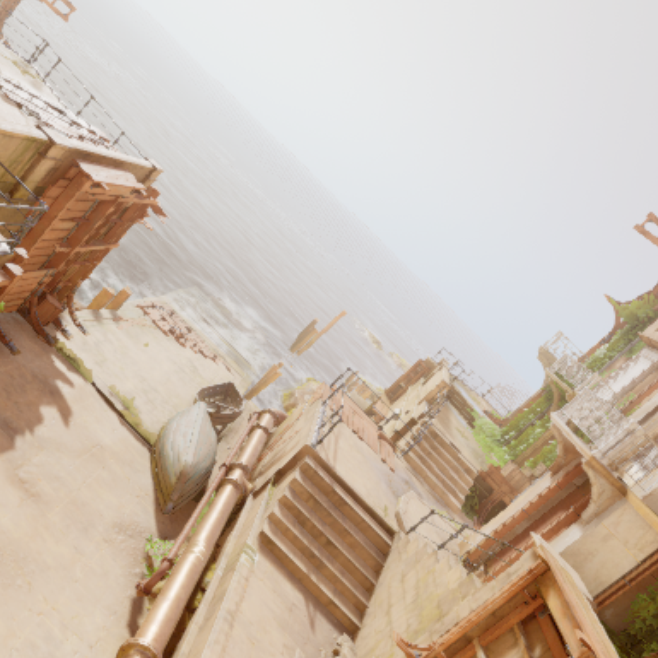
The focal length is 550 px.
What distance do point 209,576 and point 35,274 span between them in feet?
27.2

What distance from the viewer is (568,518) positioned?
13608mm

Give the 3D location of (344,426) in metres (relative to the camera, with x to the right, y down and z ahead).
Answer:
(0.36, 2.91, 17.18)

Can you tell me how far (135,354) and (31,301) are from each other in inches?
225

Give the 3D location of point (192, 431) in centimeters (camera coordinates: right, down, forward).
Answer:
(-385, 277, 1503)

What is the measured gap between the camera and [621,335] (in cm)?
2743

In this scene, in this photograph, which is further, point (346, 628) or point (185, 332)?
point (185, 332)

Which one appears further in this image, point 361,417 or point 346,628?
point 361,417

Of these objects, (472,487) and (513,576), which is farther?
(472,487)

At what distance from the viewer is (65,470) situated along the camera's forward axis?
1125cm

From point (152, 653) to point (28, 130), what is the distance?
913 cm

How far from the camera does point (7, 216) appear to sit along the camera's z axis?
10.8 metres

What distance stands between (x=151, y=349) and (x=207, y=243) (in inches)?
1240

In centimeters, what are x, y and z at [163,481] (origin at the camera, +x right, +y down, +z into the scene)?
(-410, 365, 1330)

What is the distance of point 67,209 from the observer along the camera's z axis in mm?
12415

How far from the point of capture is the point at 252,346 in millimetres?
36761

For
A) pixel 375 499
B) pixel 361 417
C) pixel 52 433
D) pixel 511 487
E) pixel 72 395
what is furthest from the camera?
pixel 511 487

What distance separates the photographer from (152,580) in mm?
10156

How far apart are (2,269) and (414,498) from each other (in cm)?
1280

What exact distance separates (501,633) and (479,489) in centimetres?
1255

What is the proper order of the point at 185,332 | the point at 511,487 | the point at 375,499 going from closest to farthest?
the point at 375,499
the point at 511,487
the point at 185,332

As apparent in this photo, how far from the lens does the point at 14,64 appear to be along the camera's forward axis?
16.4 metres

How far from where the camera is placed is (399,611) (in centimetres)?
1150
